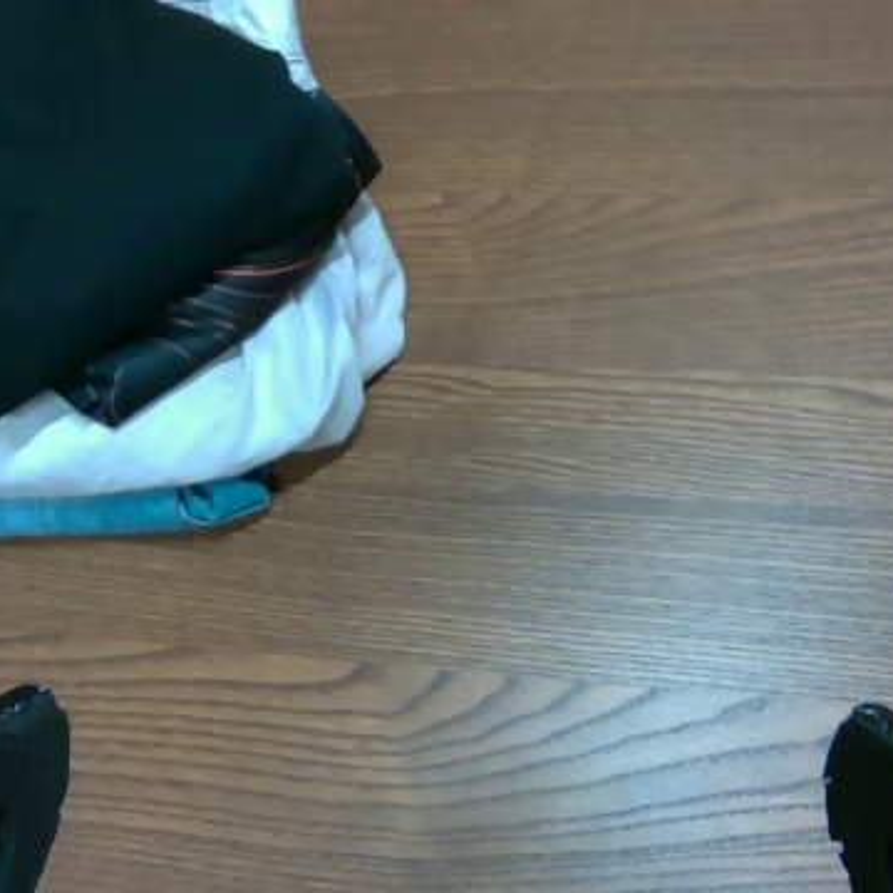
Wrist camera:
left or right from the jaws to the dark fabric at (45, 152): Left
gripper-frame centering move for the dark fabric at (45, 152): Left by 7.0 in; up by 1.4 in
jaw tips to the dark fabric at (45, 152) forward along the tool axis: 11.7 in
